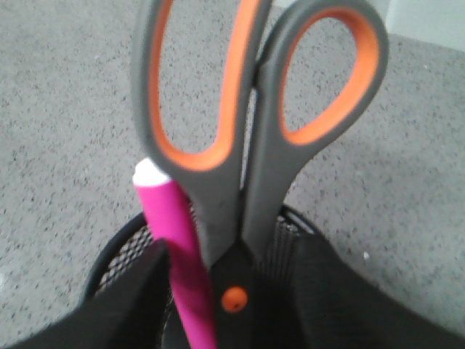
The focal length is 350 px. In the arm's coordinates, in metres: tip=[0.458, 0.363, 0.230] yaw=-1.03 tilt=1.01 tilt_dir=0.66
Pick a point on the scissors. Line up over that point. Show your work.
Scissors: pixel (236, 216)
Spot straight below the gripper: (237, 263)
Offset right in the picture: about 0.004 m
Offset up in the picture: about 0.006 m
Picture right, in the arm's axes = (cos(yaw), sin(yaw)) = (cos(-1.03), sin(-1.03)) = (0.515, -0.857)
Picture up, in the arm's axes = (-sin(yaw), cos(yaw)) = (0.857, 0.515)
Move = offset right * picture right + offset up * picture up = 0.004 * (0.515, -0.857) + 0.006 * (0.857, 0.515) = (0.007, 0.000) m
Goal = tip + move = (0.458, 0.363) + (0.007, 0.000) = (0.465, 0.363) m
Length of the move = sqrt(0.007^2 + 0.000^2) = 0.007 m
Lined up before moving (within 0.02 m)? 0.007 < 0.02, so yes
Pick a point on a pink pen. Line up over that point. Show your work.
Pink pen: pixel (163, 200)
Spot straight below the gripper: (237, 263)
Offset right in the picture: about -0.015 m
Offset up in the picture: about 0.008 m
Picture right, in the arm's axes = (cos(yaw), sin(yaw)) = (cos(-1.03), sin(-1.03)) = (0.515, -0.857)
Picture up, in the arm's axes = (-sin(yaw), cos(yaw)) = (0.857, 0.515)
Move = offset right * picture right + offset up * picture up = -0.015 * (0.515, -0.857) + 0.008 * (0.857, 0.515) = (-0.001, 0.017) m
Goal = tip + move = (0.458, 0.363) + (-0.001, 0.017) = (0.457, 0.380) m
Length of the move = sqrt((-0.001)^2 + 0.017^2) = 0.017 m
Lined up before moving (within 0.02 m)? 0.017 < 0.02, so yes
